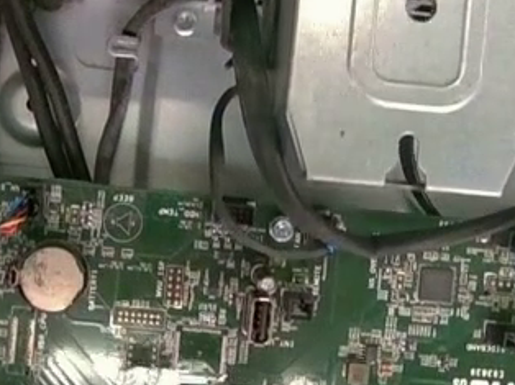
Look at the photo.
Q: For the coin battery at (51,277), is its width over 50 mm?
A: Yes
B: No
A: B
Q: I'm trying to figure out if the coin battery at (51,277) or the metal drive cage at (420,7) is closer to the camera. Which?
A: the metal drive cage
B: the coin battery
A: A
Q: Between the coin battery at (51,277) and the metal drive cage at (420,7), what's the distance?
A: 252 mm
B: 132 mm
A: B
